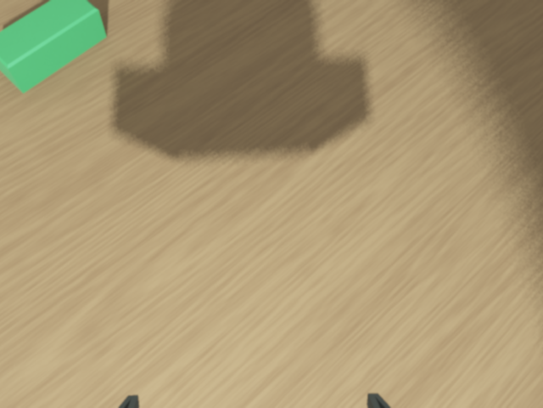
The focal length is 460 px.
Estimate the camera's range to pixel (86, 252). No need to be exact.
Around 278 millimeters.
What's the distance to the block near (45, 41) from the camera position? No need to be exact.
The depth is 300 millimeters.
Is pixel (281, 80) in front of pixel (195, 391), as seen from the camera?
No
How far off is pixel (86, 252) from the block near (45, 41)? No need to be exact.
Somewhere around 146 millimeters.
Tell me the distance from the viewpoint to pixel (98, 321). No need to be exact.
Somewhere near 264 millimeters.
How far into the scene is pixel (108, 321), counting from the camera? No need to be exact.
Close to 264 millimeters.
